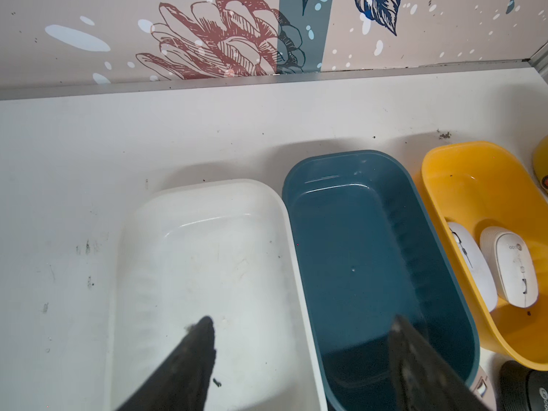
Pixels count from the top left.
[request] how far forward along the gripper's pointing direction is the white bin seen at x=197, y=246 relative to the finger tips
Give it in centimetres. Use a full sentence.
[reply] Counting only the direction the gripper points, the white bin seen at x=197, y=246 is ahead of the jaw tips by 16.8cm.
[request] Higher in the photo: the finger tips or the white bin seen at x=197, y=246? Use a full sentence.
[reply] The white bin seen at x=197, y=246 is higher in the photo.
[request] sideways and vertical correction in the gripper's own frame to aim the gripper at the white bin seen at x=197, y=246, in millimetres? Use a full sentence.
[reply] The in-plane displacement from the gripper axis to the white bin seen at x=197, y=246 amounts to 121mm left and 102mm down.
